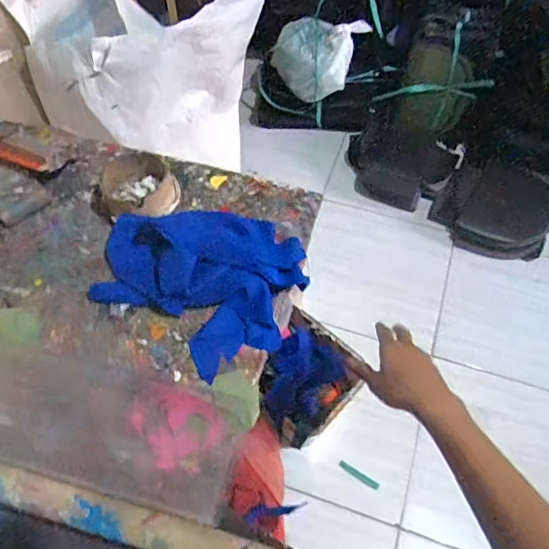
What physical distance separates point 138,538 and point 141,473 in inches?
2.69

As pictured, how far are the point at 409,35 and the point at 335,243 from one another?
25.25 inches

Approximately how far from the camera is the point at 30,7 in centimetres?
76.9

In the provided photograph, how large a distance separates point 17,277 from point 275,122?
118.6 centimetres

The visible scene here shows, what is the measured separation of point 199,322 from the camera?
0.54m

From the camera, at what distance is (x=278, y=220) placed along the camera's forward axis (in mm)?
618

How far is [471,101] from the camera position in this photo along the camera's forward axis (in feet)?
4.45

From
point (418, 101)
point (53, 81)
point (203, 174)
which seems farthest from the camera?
point (418, 101)

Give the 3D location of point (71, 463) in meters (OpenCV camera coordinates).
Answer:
(-0.191, 0.177, 0.464)

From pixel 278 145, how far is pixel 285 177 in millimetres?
123

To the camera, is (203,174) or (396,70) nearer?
(203,174)

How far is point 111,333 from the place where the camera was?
53.3 centimetres

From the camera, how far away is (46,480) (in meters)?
0.42

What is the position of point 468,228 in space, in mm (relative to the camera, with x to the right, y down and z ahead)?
(550, -130, 1403)

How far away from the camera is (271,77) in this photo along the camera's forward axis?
1.54m

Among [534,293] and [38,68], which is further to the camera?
[534,293]

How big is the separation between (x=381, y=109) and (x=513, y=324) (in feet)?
2.42

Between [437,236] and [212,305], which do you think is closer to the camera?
[212,305]

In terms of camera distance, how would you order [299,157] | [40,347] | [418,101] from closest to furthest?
[40,347], [418,101], [299,157]

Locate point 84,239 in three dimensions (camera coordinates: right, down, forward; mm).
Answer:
(-230, -42, 597)

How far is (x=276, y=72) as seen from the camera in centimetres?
153.1

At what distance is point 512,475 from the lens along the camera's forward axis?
1.542 feet

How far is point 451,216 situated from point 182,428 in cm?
116.3
